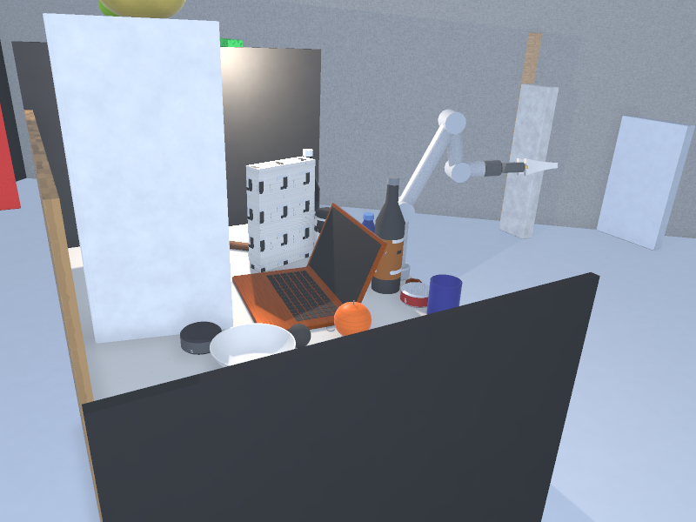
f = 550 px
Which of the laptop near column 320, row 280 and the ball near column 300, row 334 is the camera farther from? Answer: The laptop
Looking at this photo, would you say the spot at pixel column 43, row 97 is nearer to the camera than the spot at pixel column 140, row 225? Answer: No
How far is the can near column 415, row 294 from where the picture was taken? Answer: 4.4 feet
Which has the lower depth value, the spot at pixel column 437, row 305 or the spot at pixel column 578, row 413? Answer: The spot at pixel column 437, row 305
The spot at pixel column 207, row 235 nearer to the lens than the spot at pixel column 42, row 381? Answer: Yes
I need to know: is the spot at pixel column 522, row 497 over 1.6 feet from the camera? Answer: Yes
